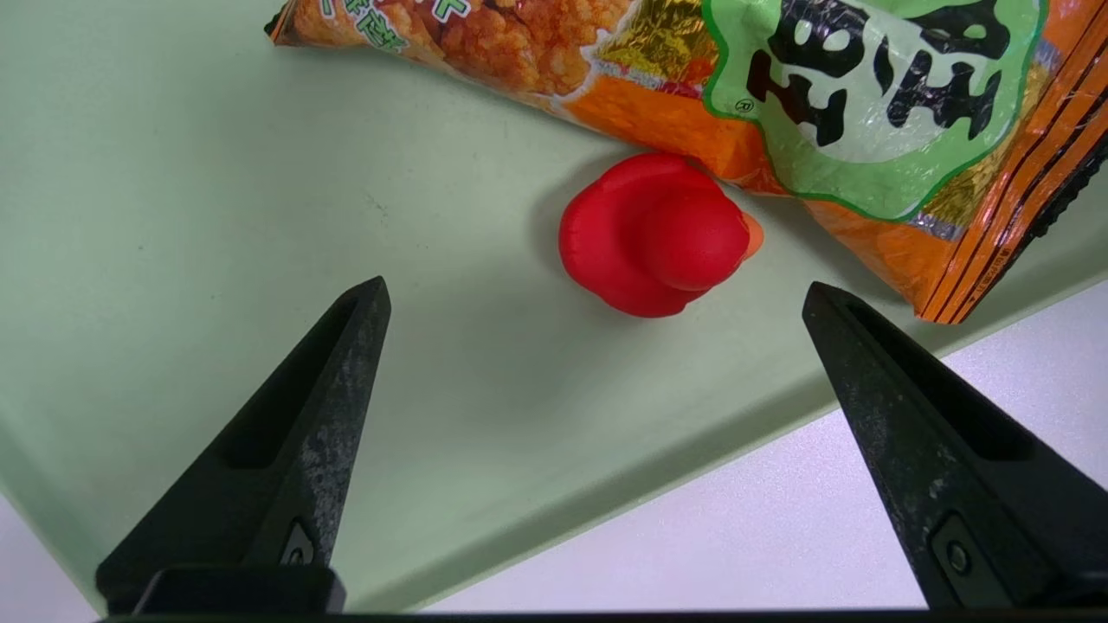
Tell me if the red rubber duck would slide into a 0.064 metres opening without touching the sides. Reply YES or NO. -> YES
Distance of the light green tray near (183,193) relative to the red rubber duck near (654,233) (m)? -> That's roughly 0.149 metres.
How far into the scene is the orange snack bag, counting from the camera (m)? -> That's 0.117 metres.
